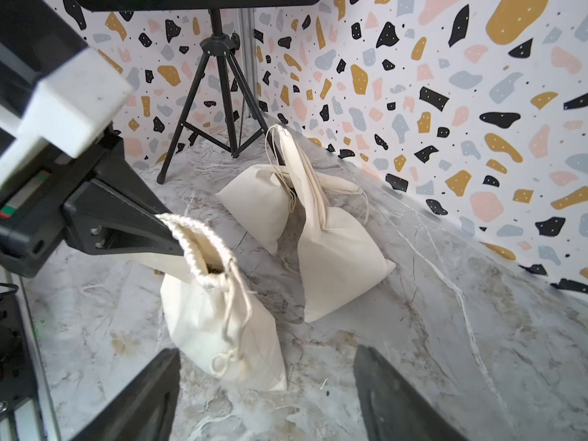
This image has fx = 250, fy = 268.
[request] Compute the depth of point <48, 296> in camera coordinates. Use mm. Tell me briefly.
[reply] Point <48, 296> is at a depth of 410 mm.
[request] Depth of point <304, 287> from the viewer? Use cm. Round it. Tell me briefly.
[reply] From the lens, point <304, 287> is about 41 cm away.
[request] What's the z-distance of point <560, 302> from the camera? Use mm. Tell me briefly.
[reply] Measured from the camera, point <560, 302> is 473 mm away.
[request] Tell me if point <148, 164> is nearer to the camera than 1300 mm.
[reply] yes
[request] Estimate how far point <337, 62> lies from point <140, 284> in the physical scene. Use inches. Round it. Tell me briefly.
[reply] The Euclidean distance from point <140, 284> to point <337, 62> measures 24 in.
